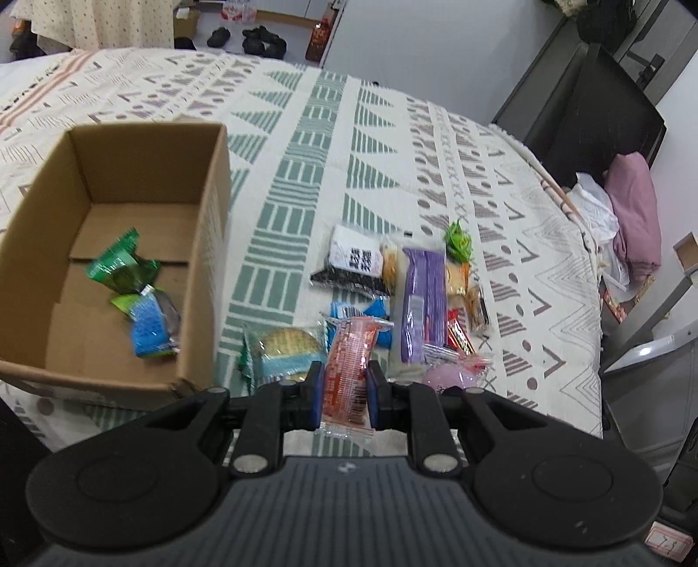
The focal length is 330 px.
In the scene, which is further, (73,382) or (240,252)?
(240,252)

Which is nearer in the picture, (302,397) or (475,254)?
(302,397)

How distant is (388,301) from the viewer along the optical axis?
282 mm

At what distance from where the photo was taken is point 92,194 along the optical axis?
9.27 inches

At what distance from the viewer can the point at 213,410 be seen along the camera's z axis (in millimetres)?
80

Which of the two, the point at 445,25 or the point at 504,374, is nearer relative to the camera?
the point at 504,374

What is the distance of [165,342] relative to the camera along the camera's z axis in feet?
0.632

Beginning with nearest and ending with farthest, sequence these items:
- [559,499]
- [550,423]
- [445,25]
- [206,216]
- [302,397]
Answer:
1. [559,499]
2. [550,423]
3. [302,397]
4. [206,216]
5. [445,25]

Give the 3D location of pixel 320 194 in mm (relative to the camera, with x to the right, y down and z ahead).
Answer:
(-27, -106, 351)

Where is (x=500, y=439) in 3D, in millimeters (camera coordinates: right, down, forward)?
(36, 35, 64)

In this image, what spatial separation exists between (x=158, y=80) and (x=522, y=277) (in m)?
0.670

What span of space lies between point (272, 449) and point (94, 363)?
21.4 centimetres

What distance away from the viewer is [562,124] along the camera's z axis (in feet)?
1.756

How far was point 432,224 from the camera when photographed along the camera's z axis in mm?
386

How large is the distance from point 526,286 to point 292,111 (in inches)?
16.52

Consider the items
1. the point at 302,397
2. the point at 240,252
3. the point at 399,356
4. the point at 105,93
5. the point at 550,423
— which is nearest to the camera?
the point at 550,423

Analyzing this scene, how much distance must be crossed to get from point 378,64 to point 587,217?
4.139 ft

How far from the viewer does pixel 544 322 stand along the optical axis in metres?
0.355

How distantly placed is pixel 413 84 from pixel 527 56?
0.626 m

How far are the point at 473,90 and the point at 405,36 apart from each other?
0.444 m

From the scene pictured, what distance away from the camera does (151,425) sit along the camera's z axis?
70 millimetres

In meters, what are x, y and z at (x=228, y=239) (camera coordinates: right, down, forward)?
(-0.108, -0.047, 0.286)

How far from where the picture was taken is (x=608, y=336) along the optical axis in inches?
18.16
